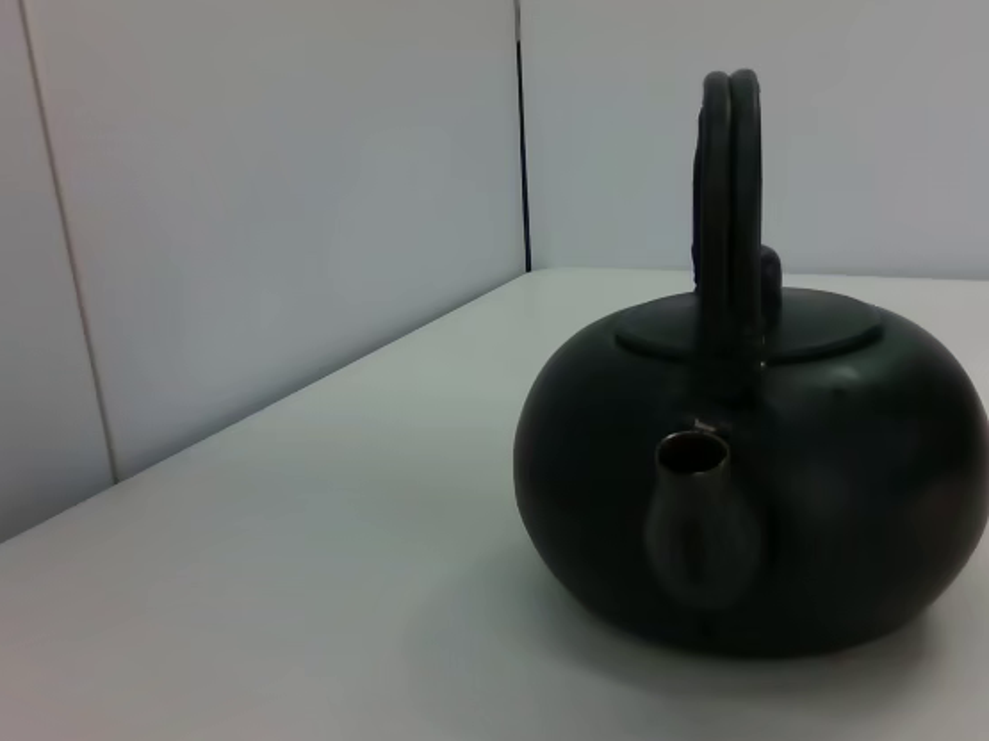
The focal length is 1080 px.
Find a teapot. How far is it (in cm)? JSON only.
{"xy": [752, 456], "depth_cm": 27.1}
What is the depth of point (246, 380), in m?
0.559
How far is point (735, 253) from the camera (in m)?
0.270
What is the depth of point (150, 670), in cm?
33.6
